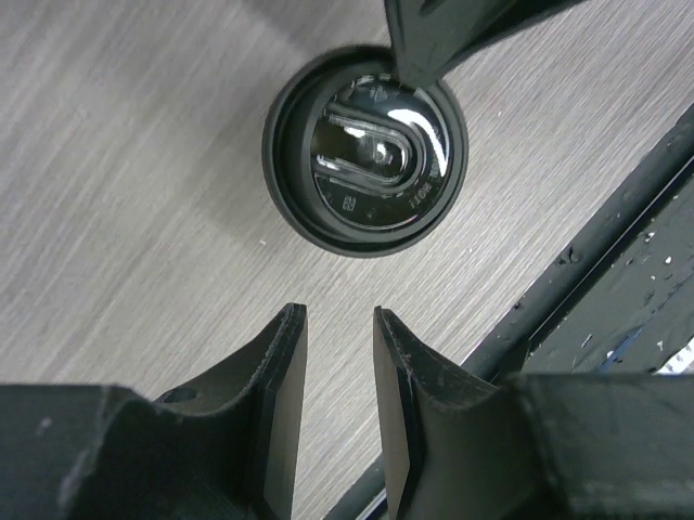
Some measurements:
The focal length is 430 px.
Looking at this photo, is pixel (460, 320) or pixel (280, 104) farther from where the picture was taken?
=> Pixel (460, 320)
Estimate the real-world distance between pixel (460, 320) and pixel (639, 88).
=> 20.3 centimeters
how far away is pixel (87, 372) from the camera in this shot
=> 27.7 centimeters
